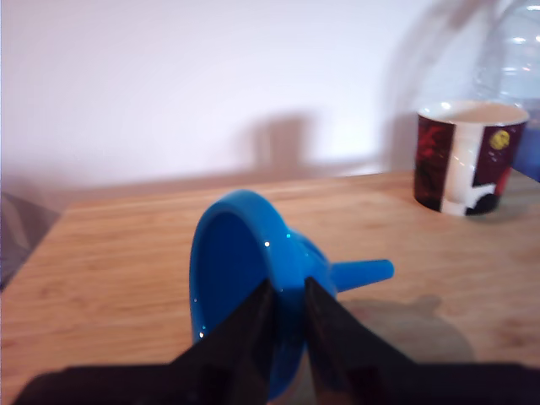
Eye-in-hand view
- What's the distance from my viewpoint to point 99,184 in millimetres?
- approximately 524 mm
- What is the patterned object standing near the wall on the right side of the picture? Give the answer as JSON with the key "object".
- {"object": "cup"}
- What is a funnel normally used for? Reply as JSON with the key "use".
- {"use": "pouring liquids or powders into narrow openings"}
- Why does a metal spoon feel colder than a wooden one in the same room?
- Metal conducts heat away from your hand faster than wood does.
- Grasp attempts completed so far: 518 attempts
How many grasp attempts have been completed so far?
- So far, 518 grasp attempts have been completed.
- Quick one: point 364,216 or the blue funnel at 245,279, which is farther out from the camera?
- point 364,216
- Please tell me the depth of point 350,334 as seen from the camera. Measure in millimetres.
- approximately 91 mm
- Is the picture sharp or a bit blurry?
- A bit blurry
